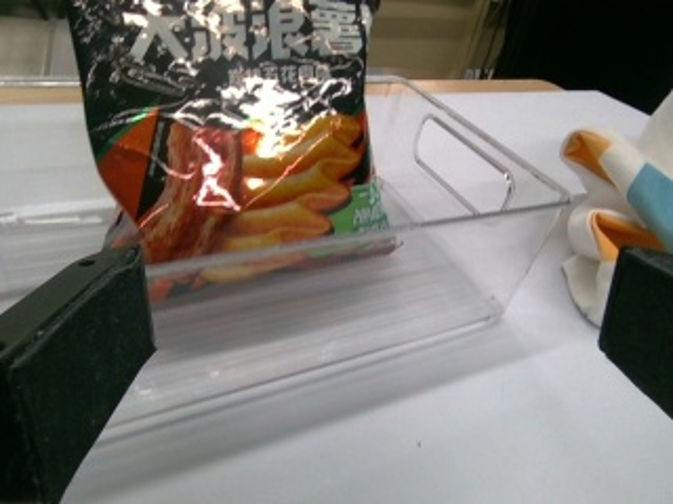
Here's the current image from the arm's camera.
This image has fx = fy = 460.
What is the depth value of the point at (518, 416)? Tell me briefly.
Seen from the camera, the point at (518, 416) lies at a depth of 21.1 cm.

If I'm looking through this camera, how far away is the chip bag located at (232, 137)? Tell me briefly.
The camera sees the chip bag located at (232, 137) at a depth of 17.6 cm.

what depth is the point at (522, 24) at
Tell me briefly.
The z-distance from the camera to the point at (522, 24) is 144.6 cm.

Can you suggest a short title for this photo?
Snack in a clear bin

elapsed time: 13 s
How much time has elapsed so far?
13 seconds have elapsed.

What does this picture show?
A shiny, dark snack bag sits in a clear plastic bin on a white table, with a striped cloth to the right and black gripper fingers at the edges.

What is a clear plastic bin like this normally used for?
Storing and organizing items

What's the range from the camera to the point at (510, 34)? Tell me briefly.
Looking through the camera, the point at (510, 34) is about 151.0 cm away.

